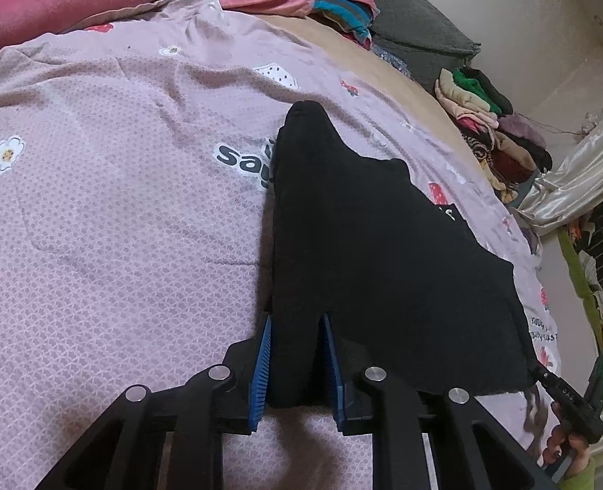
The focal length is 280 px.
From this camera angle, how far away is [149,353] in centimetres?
10.0

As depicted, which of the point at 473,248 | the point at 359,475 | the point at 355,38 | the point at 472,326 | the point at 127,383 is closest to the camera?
the point at 127,383

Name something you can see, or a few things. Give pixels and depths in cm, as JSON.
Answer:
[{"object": "black garment", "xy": [368, 257], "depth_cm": 18.6}]

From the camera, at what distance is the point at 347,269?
0.168 meters

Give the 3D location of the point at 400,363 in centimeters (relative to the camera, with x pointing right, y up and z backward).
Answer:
(6.6, -7.7, -16.2)

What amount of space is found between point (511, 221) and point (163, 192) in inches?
37.57

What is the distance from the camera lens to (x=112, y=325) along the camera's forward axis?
0.319 ft

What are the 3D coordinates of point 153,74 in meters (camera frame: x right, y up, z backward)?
(-0.124, 0.146, -0.175)

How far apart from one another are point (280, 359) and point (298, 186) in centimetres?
11.0

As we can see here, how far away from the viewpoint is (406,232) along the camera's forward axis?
0.754ft

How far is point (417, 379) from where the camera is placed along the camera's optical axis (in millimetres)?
164

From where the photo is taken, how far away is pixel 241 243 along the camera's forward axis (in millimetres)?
160

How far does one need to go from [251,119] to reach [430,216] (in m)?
0.207

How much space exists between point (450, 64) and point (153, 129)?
217.4 centimetres

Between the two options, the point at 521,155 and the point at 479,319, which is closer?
the point at 479,319

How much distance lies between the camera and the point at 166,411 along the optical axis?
0.059 metres

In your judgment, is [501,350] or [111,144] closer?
[111,144]

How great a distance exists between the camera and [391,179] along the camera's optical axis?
0.873ft
